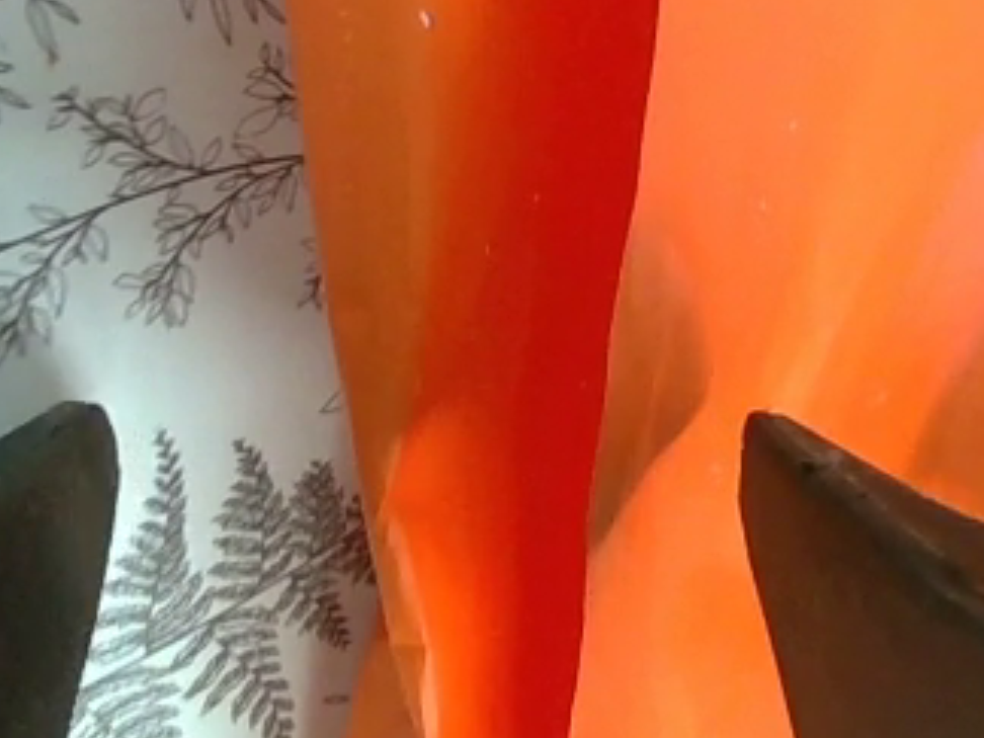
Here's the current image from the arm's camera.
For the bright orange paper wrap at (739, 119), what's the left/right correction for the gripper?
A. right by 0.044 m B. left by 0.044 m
A
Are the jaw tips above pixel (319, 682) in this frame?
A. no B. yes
B
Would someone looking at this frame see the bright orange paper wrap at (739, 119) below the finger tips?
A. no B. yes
A
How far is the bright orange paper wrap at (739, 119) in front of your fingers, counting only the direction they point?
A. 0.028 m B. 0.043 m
B
